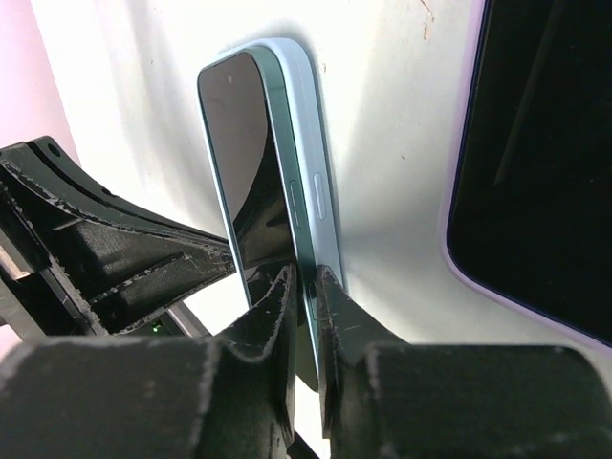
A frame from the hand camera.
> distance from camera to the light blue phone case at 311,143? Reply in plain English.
In camera coordinates, the light blue phone case at 311,143 has a depth of 13.3 centimeters.
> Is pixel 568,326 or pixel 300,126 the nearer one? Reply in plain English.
From the camera's viewpoint, the closer of pixel 568,326 and pixel 300,126 is pixel 568,326.
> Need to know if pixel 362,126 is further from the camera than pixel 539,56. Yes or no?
yes
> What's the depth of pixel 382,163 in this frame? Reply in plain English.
The distance from the camera to pixel 382,163 is 12.0 centimeters.
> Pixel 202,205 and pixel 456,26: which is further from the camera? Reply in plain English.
From the camera's viewpoint, the farther of pixel 202,205 and pixel 456,26 is pixel 202,205.
